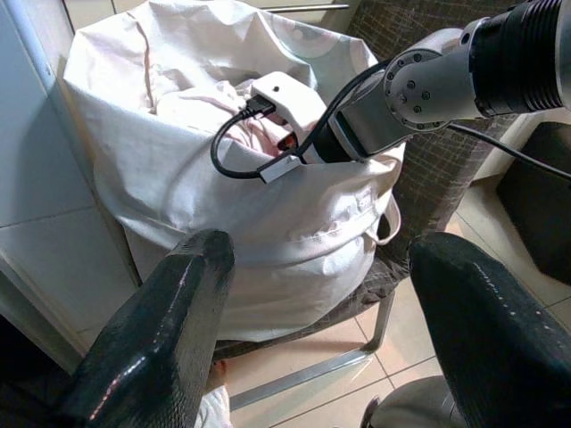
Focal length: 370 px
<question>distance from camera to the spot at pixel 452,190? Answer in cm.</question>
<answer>49cm</answer>
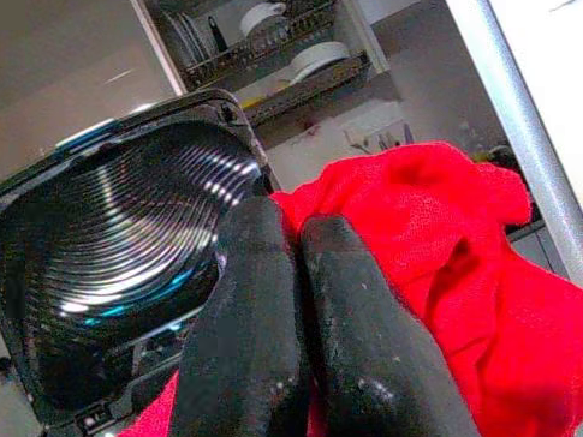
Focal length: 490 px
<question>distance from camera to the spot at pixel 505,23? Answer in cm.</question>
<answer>32cm</answer>
